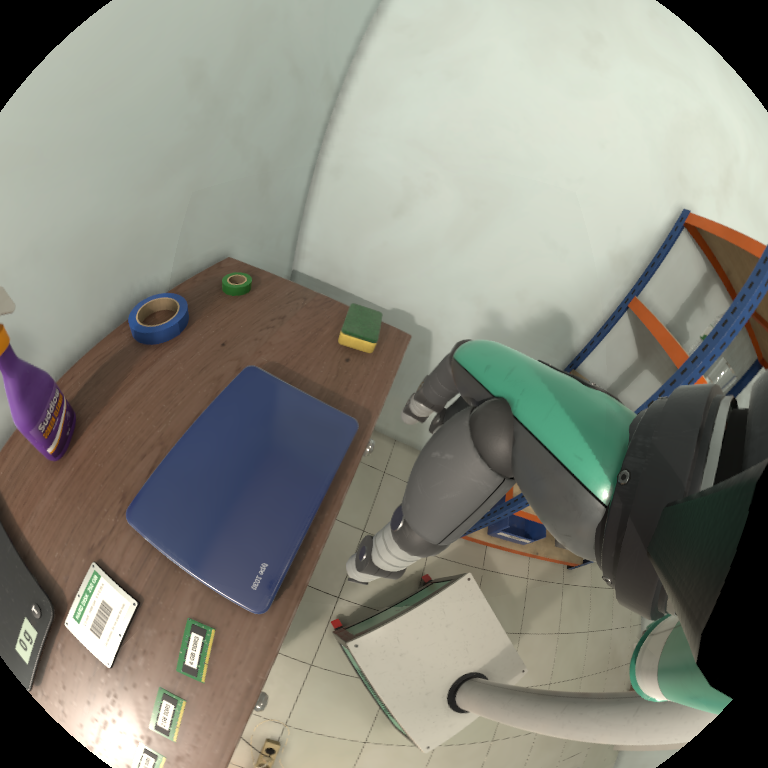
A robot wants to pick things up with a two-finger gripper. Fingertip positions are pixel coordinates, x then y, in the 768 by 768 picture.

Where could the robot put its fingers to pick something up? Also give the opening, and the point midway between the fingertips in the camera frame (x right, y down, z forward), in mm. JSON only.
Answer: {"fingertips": [[72, 595], [132, 637]], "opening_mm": 87, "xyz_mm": [-287, 236, 105]}

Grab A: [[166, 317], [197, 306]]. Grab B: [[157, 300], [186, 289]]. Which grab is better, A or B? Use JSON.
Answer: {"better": "A", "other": "slips"}

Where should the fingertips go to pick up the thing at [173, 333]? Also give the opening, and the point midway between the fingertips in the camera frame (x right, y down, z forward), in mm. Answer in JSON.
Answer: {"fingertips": [[167, 317], [195, 305]], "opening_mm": 58, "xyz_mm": [-356, -128, 400]}

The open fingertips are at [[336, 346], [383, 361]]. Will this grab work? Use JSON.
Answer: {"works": false, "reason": "slips"}

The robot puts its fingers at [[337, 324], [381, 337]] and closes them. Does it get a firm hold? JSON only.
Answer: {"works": true}

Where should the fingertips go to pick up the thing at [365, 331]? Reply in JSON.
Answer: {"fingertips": [[338, 323], [381, 337]]}

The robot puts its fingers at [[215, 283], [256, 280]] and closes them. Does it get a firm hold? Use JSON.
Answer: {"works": true}

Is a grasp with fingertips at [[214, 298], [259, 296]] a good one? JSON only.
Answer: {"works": false, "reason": "slips"}

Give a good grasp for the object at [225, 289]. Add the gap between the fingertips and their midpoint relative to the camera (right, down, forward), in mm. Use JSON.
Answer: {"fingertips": [[217, 287], [255, 285]], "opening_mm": 80, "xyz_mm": [-295, -196, 493]}

